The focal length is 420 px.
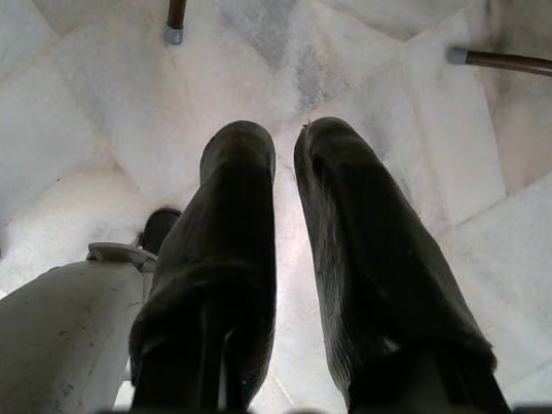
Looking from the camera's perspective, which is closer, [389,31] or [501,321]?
[389,31]

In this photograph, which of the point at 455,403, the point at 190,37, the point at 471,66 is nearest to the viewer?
the point at 455,403

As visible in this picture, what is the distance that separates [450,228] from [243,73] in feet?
1.412

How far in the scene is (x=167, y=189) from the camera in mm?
624

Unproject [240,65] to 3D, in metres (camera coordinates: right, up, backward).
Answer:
(-0.054, 0.213, -0.605)

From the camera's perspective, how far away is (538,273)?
737 millimetres

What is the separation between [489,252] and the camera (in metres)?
0.716

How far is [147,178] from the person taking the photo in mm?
618

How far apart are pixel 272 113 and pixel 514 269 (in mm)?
509

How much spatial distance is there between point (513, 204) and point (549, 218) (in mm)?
77

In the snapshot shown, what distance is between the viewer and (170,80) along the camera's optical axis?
59.5 centimetres

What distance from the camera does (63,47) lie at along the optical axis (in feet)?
1.870

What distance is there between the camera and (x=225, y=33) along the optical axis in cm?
59.4

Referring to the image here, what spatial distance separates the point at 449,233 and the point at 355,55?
33.8 cm

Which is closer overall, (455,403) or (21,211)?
(455,403)

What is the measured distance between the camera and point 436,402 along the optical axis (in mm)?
86

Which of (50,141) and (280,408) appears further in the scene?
(280,408)

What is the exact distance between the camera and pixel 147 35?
1.899ft

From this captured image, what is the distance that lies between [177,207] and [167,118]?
0.134 m

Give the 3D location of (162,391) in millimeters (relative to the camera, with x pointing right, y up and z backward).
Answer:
(-24, -38, -87)

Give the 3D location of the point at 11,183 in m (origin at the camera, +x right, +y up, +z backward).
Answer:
(-0.387, 0.035, -0.596)

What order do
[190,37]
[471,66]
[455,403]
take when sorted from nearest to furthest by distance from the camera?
[455,403], [190,37], [471,66]

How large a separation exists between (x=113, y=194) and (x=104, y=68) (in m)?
0.185
